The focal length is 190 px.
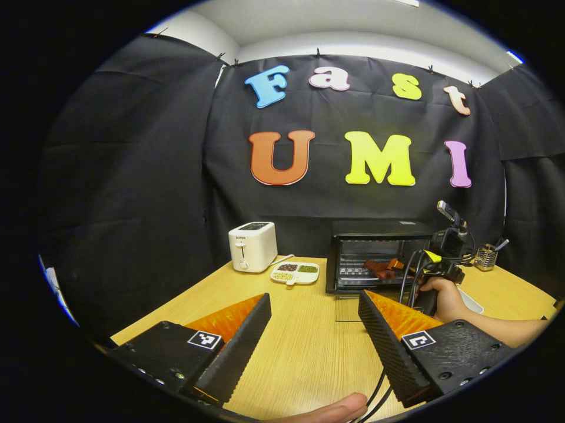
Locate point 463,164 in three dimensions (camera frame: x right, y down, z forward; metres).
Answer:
(0.934, -0.300, 0.616)

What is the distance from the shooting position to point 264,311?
5.05 inches

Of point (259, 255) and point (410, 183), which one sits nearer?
point (259, 255)

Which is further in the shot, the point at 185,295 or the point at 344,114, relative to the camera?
the point at 344,114

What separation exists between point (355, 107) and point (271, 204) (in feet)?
2.291

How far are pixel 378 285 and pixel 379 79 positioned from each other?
1157 millimetres

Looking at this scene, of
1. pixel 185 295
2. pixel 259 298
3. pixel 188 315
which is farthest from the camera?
pixel 185 295

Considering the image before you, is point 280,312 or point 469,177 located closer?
point 280,312

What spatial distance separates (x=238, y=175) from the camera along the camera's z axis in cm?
86.7

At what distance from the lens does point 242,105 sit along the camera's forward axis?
0.847m

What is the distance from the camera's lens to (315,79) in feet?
2.582

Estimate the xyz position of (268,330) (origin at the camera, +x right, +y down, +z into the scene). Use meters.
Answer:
(-0.044, 0.287, 0.328)

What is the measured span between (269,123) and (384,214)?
75.2cm

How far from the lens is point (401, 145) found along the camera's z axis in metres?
0.726

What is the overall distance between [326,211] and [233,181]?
465 mm

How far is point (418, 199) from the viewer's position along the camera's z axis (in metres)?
0.713

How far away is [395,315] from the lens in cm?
8.6

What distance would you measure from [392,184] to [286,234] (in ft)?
1.838

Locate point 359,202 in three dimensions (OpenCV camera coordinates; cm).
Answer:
(34.4, -4.5, 79.4)

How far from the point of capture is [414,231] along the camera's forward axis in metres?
0.422

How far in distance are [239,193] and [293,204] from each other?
265 millimetres

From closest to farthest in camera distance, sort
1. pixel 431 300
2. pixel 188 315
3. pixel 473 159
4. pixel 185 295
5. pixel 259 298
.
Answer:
pixel 259 298 < pixel 431 300 < pixel 188 315 < pixel 185 295 < pixel 473 159

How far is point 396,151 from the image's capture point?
2.410ft
